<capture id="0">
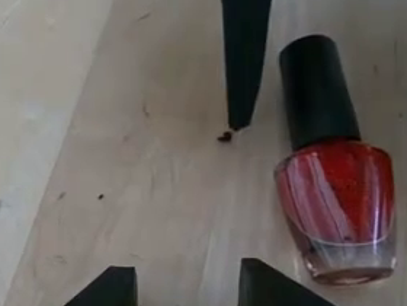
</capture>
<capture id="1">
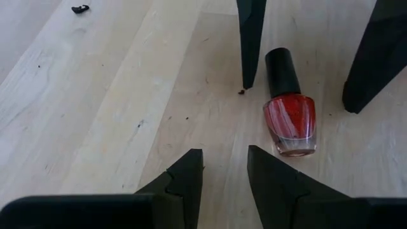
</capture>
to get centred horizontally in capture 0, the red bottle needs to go left.
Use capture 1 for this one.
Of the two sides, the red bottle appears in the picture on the right.
